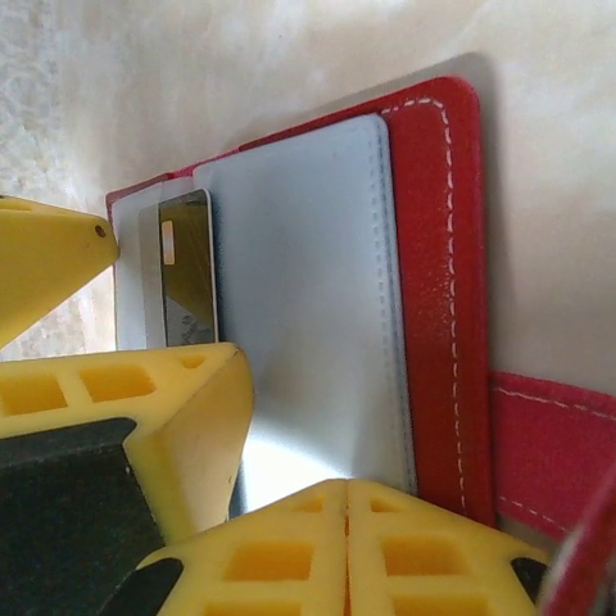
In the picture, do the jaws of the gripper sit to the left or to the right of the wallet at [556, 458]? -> left
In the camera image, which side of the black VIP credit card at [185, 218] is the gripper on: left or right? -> right
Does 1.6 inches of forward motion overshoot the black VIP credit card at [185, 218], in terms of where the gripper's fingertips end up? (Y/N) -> N.
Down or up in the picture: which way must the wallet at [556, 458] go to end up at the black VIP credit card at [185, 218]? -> up
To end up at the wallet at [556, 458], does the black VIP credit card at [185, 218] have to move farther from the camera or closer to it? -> closer
